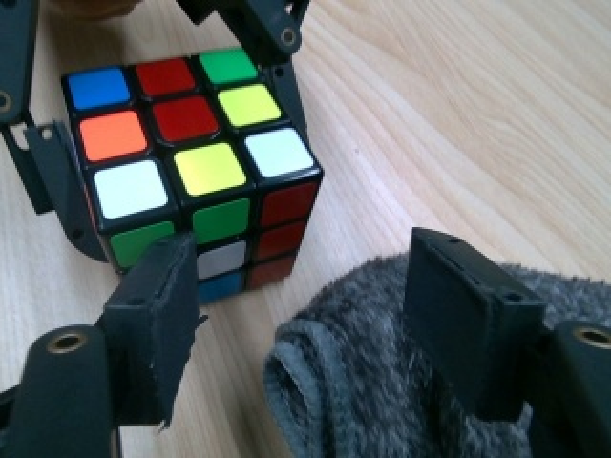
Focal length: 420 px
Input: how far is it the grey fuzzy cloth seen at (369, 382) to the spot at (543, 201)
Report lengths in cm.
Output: 14.0 cm
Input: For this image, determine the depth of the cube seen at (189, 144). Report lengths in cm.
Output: 10.5 cm
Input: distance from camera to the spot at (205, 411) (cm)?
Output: 12.5 cm
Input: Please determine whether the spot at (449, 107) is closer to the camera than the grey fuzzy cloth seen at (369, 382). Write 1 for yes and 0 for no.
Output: 0
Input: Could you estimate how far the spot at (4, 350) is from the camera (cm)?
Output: 12.0 cm
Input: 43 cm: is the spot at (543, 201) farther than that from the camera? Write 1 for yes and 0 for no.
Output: 0
